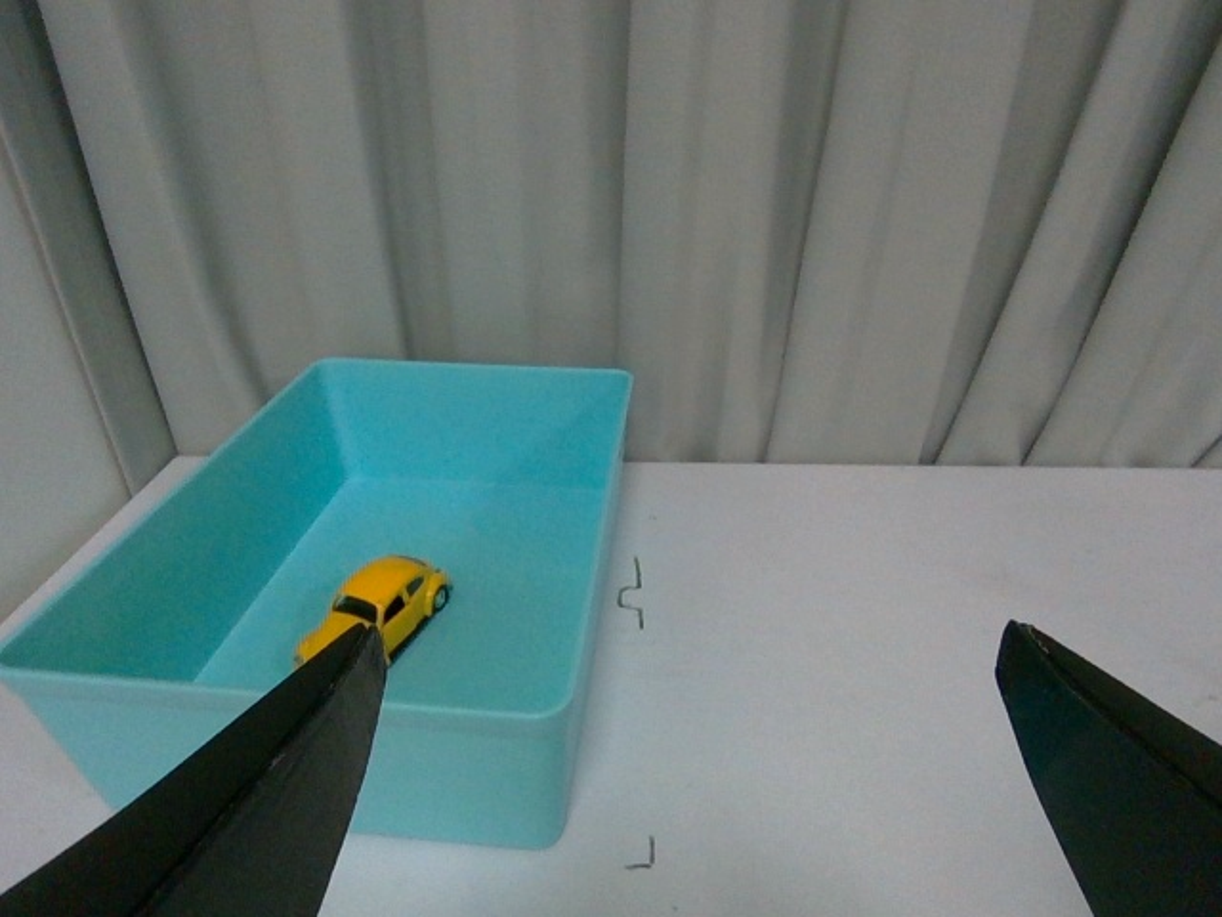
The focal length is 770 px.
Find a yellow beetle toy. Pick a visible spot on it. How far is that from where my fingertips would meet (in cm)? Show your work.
Where the fingertips would meet: pixel (677, 630), depth: about 10.2 cm
Yellow beetle toy: pixel (379, 602), depth: about 40.6 cm
Ahead = object depth - fingertip depth = 40.6 - 10.2 = 30.4 cm
Right of the fingertips: about -13.2 cm
Down from the fingertips: about 5.0 cm
Total distance = sqrt(ahead^2 + right^2 + down^2) = sqrt(30.4^2 + (-13.2)^2 + 5.0^2) = 33.5 cm
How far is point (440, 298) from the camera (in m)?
0.53
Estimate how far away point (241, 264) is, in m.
0.51
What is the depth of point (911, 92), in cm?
43.2
